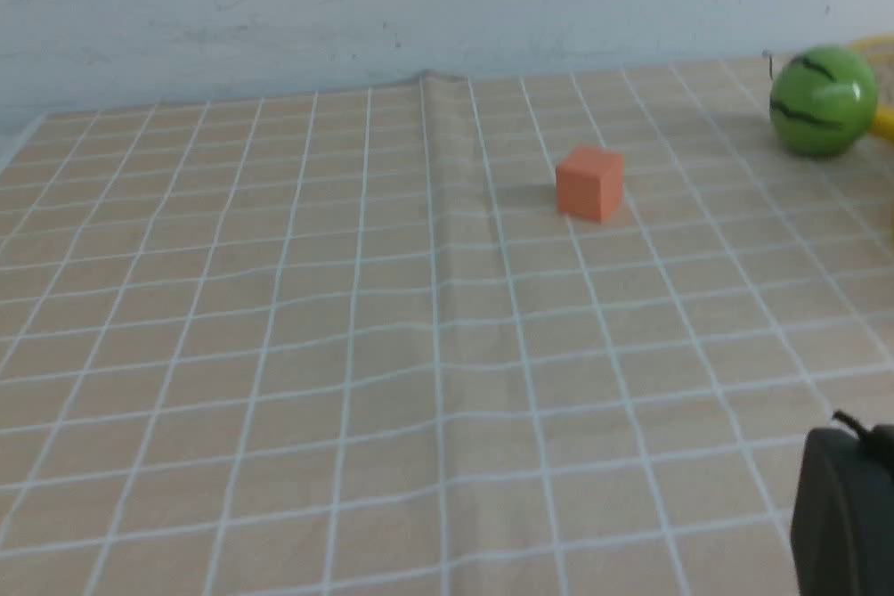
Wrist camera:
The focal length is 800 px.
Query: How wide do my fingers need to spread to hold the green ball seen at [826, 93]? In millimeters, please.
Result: 74 millimeters
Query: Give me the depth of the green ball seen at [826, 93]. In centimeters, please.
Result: 57.0 centimeters
